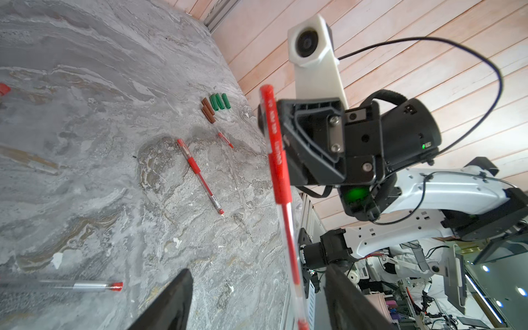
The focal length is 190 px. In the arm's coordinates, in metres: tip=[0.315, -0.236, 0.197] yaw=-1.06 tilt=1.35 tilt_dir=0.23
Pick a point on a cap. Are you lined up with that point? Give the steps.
Cap: at (270, 114)
Spot straight below the gripper: (109, 316)
Error right in the image ≈ -0.033 m (measured in the arm's xy plane; from this camera angle, the point appears right of the landing spot)
Error up in the image ≈ 0.063 m
Image right, in the arm's axes = (cos(yaw), sin(yaw)) = (cos(-1.06), sin(-1.06)) = (0.489, -0.872)
Image up, in the arm's axes = (-sin(yaw), cos(yaw)) = (0.872, 0.489)
Move = error right * image right + error up * image up = -0.033 * (0.489, -0.872) + 0.063 * (0.872, 0.489) = (0.039, 0.060) m
Goal = tip + move = (0.315, -0.236) + (0.039, 0.060) = (0.354, -0.176) m
Distance to move = sqrt(0.039^2 + 0.060^2) = 0.072 m
Lined up (within 0.02 m)? 0.072 >= 0.02, so no
